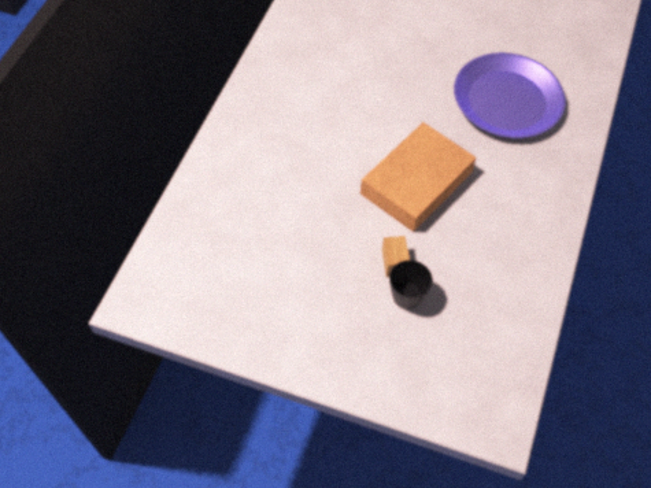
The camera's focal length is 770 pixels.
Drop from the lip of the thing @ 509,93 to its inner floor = 1.4 centimeters
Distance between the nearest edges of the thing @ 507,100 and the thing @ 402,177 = 6.4 centimeters
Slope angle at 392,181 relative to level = 0°
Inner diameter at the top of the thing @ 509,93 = 17.0 centimeters
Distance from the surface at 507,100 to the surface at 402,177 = 25.9 centimeters
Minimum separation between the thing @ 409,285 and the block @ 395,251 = 0.7 centimeters
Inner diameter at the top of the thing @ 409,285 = 5.5 centimeters
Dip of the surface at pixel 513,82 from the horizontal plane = 0°
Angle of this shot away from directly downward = 33°
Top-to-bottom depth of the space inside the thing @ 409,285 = 4.5 centimeters
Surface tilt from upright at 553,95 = 60°
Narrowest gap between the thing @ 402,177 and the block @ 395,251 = 3.1 centimeters
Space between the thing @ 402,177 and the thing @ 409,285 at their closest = 7.9 centimeters
